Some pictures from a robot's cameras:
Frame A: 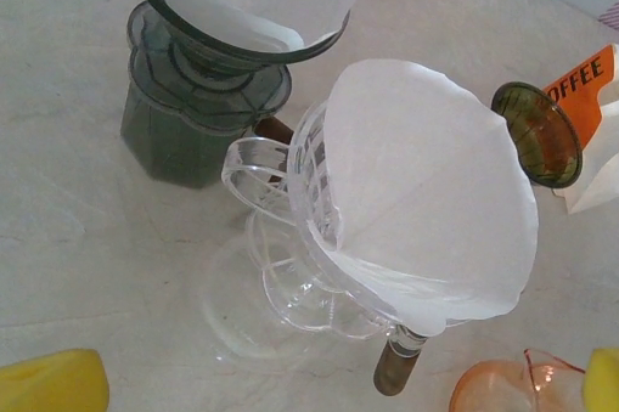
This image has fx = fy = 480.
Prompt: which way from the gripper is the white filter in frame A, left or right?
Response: Right

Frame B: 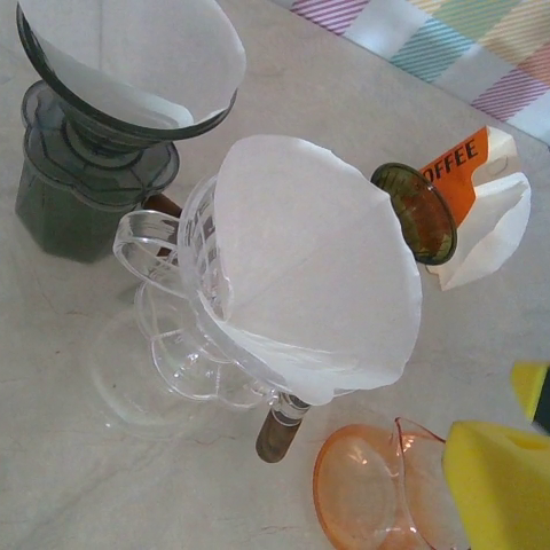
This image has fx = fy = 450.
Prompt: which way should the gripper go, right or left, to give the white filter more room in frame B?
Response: Right

